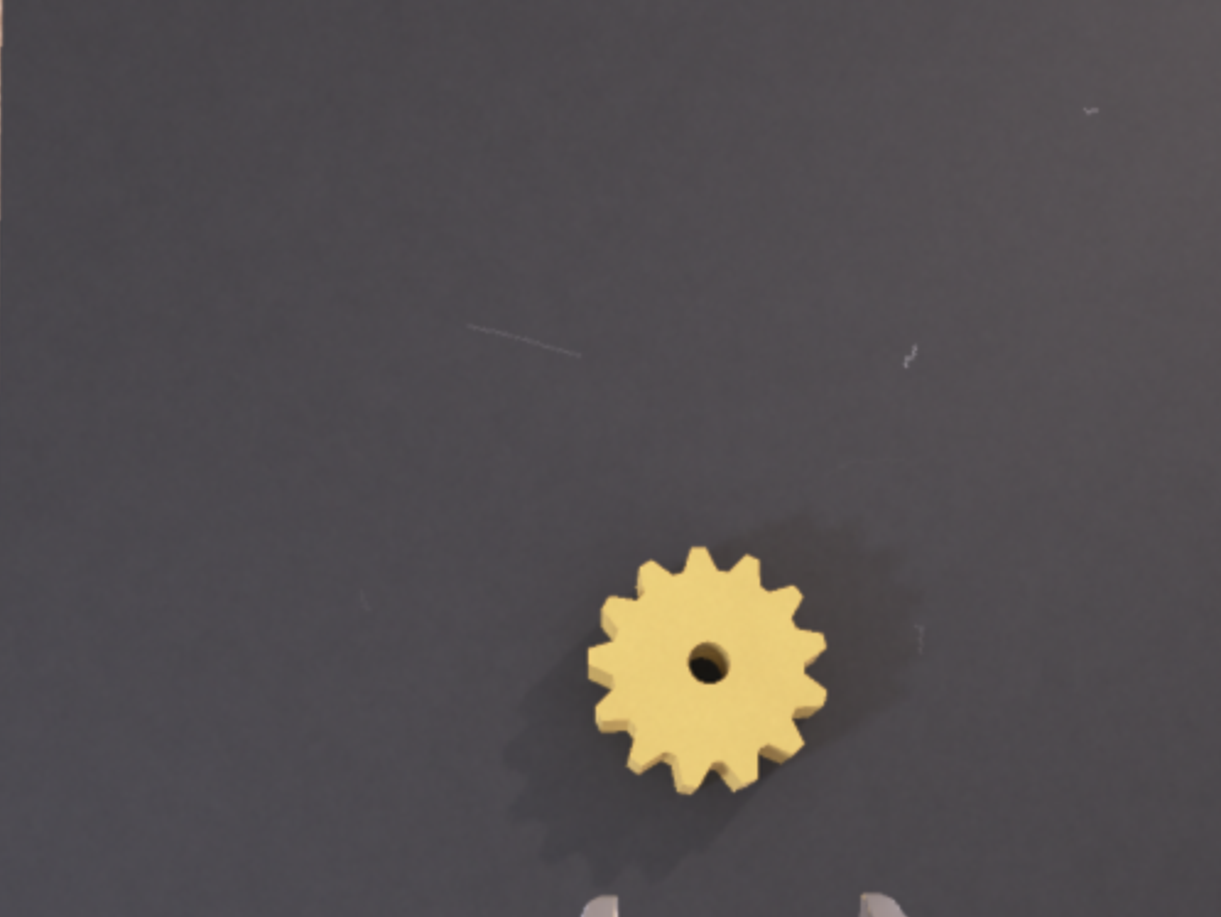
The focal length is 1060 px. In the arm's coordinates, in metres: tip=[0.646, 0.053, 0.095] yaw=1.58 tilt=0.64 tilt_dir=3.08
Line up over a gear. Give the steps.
Gear: at (722, 636)
Where the gripper would land, going straight down: (685, 907)
Gap right in the image ≈ 0.005 m
Gap up in the image ≈ 0.044 m
Image right, in the arm's axes = (cos(yaw), sin(yaw)) = (cos(1.58), sin(1.58)) = (-0.009, 1.000)
Image up, in the arm's axes = (-sin(yaw), cos(yaw)) = (-1.000, -0.009)
Move = gap right × image right + gap up × image up = 0.005 × (-0.009, 1.000) + 0.044 × (-1.000, -0.009) = (-0.044, 0.005) m
New position = tip + move = (0.646, 0.053) + (-0.044, 0.005) = (0.602, 0.058) m
Length of the move = √((-0.044)² + 0.005²) = 0.044 m
Lined up before moving (within 0.02 m)? 0.044 ≥ 0.02, so no
